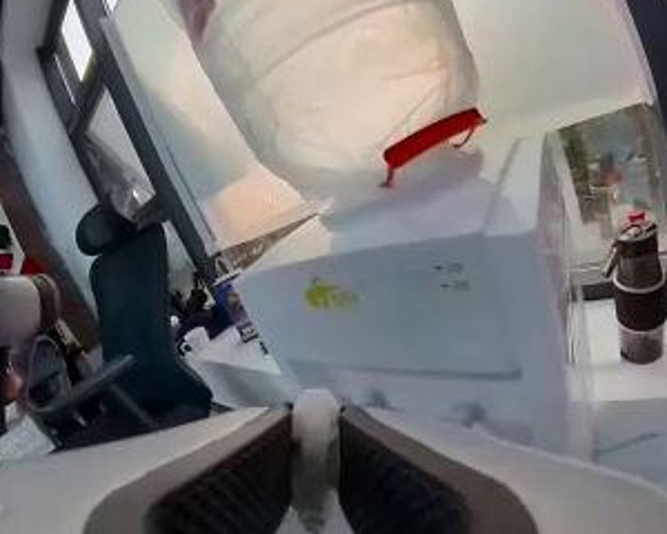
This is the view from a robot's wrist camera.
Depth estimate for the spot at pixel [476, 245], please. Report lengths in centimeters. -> Approximately 17.6 cm
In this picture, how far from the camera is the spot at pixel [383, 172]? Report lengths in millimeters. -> Approximately 259 mm
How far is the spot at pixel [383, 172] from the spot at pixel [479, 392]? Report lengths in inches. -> Approximately 7.2 in
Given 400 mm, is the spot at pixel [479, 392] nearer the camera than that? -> Yes
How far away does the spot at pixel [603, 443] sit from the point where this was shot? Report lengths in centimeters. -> Approximately 48.1 cm
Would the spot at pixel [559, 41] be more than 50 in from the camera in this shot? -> No
